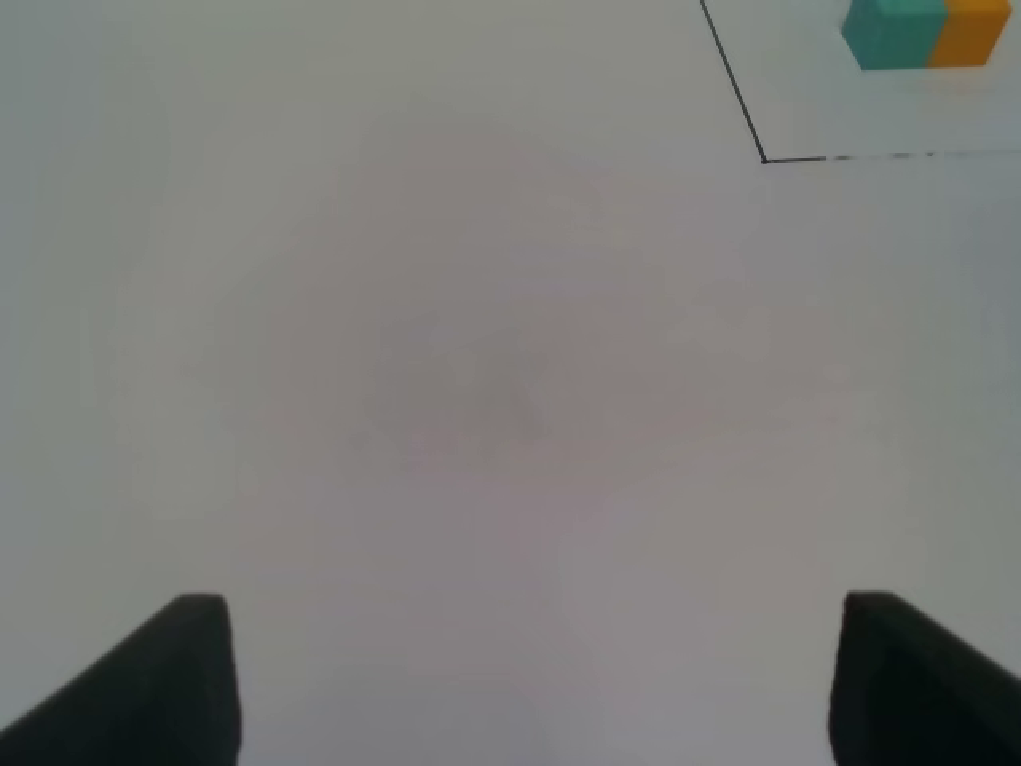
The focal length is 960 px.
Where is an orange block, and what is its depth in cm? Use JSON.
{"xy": [973, 27], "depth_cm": 54.0}
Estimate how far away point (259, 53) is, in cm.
54.1
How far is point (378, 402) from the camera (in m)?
0.407
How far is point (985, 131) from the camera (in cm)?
52.8
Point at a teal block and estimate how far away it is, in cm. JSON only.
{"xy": [887, 32], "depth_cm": 53.9}
